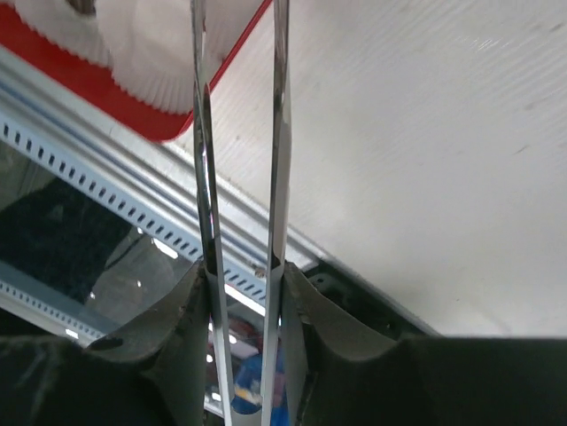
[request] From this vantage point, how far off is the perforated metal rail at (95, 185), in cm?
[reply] About 35.5 centimeters.
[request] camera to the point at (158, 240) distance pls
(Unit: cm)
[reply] About 39.9 centimeters.
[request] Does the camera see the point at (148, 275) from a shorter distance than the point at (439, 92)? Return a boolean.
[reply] False
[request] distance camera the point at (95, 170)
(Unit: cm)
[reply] About 34.0 centimeters.
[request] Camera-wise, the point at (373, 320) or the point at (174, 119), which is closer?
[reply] The point at (174, 119).
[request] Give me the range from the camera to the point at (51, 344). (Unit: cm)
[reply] About 3.2 centimeters.
